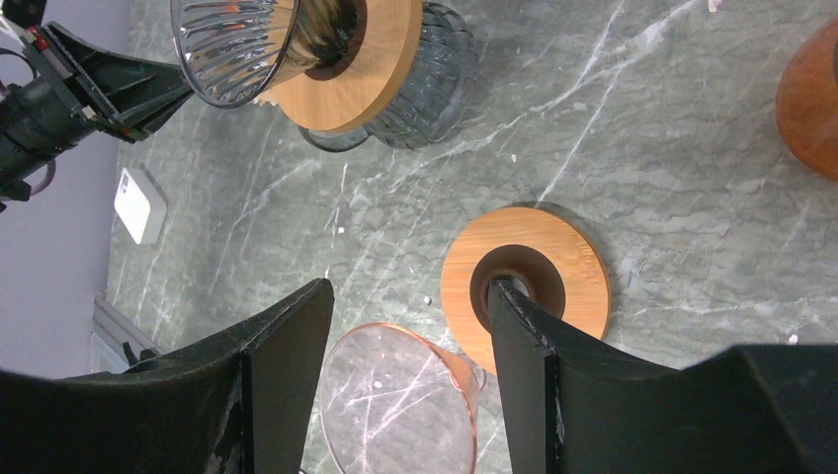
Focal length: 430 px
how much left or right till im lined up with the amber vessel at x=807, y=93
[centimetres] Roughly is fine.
right by 19 centimetres
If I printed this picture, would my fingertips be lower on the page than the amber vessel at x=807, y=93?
yes
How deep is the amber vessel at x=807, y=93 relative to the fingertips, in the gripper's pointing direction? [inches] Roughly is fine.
4 inches
